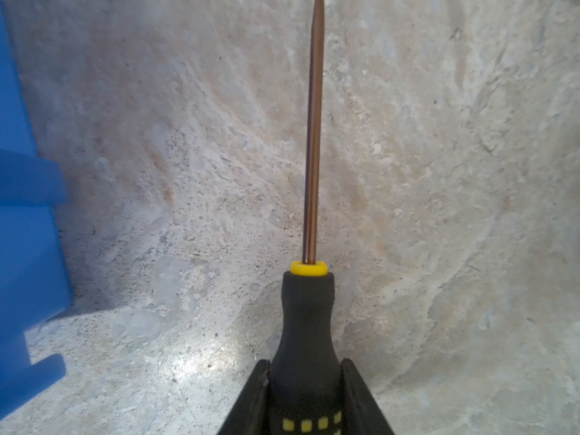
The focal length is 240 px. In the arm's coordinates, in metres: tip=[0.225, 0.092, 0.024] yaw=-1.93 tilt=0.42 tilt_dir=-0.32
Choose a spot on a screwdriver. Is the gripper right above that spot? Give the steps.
Screwdriver: at (307, 393)
Spot straight below the gripper: (300, 368)
Gap right in the picture: about 0.003 m
Gap up in the picture: about 0.004 m
Picture right, in the arm's axes = (cos(yaw), sin(yaw)) = (cos(-1.93), sin(-1.93)) = (-0.352, -0.936)
Picture up, in the arm's axes = (-sin(yaw), cos(yaw)) = (0.936, -0.352)
Move = gap right * picture right + gap up * picture up = 0.003 * (-0.352, -0.936) + 0.004 * (0.936, -0.352) = (0.003, -0.004) m
New position = tip + move = (0.225, 0.092) + (0.003, -0.004) = (0.228, 0.088) m
Length of the move = sqrt(0.003^2 + (-0.004)^2) = 0.005 m
Lined up (within 0.02 m)? 0.005 < 0.02, so yes
